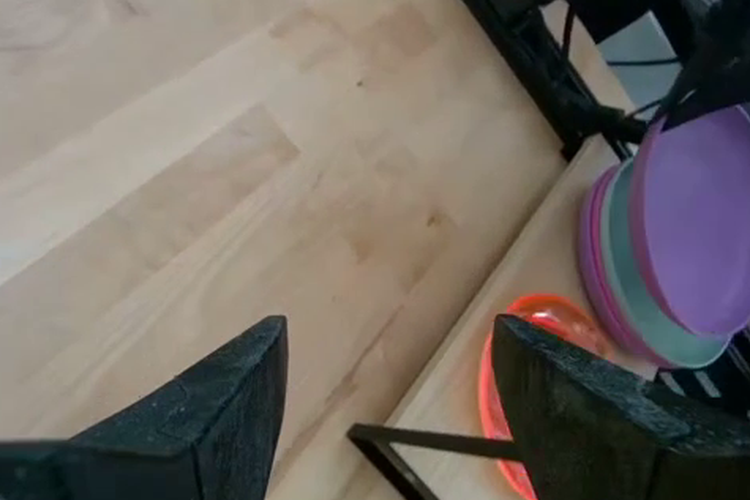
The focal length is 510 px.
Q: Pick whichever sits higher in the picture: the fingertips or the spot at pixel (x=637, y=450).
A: The fingertips are higher in the picture.
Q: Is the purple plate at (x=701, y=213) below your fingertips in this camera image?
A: No.
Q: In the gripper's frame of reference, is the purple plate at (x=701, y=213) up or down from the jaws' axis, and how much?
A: Shift 5.6 cm down.
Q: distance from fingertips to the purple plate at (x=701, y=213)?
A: 43.4 cm from the fingertips.
